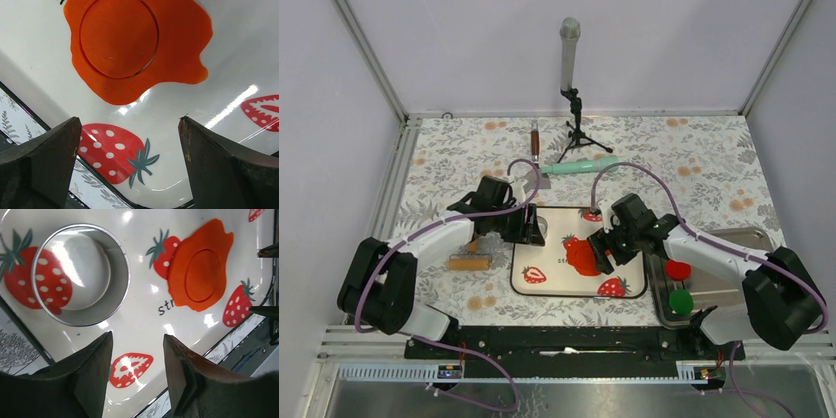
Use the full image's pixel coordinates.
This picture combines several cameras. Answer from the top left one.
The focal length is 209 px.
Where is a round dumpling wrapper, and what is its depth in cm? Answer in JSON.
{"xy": [119, 34], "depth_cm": 16.6}
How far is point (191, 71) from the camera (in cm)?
16.4
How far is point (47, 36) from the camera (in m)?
0.184
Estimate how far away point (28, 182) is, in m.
0.076
